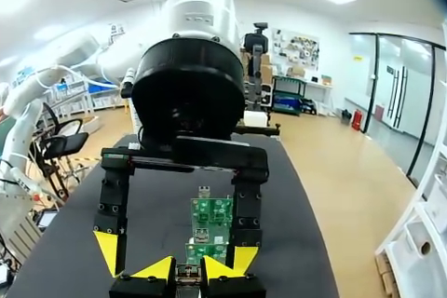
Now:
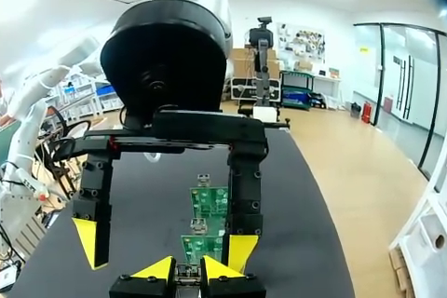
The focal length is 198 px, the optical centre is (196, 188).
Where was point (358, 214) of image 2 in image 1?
[345, 220]
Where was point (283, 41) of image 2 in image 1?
[277, 46]
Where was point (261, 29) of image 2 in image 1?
[256, 34]
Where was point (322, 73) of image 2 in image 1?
[314, 79]
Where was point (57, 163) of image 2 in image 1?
[48, 161]
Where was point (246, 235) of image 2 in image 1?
[248, 246]
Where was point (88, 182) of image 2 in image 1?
[108, 198]
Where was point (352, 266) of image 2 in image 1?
[338, 270]
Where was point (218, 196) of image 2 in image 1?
[216, 206]
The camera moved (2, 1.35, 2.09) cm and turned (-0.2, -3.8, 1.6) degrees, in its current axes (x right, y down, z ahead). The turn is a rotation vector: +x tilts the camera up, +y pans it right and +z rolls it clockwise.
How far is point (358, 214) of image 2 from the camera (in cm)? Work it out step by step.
In image 1: (345, 220)
Lens distortion: too large to triangulate
Depth ≈ 118.4 cm
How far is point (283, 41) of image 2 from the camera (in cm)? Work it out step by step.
In image 1: (277, 46)
Lens distortion: too large to triangulate
Depth ≈ 284.3 cm
